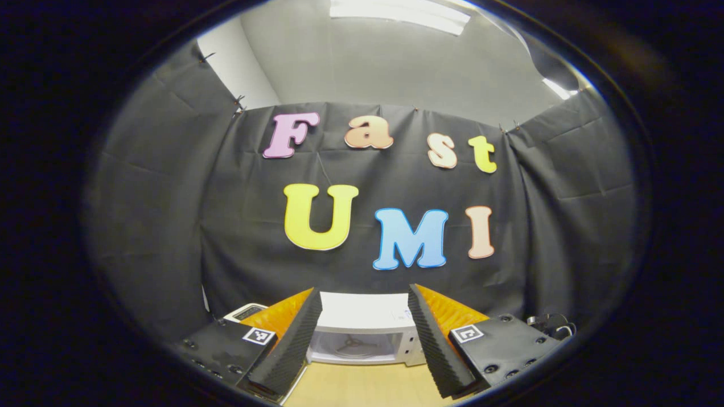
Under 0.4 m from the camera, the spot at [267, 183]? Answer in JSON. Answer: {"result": false}
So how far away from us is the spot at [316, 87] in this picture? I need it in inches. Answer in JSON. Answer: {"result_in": 77.1}
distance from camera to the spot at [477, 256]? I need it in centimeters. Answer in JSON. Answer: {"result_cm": 77.3}
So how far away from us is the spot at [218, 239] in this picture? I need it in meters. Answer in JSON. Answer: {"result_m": 0.686}
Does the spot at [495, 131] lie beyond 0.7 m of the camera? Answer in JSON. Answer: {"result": true}
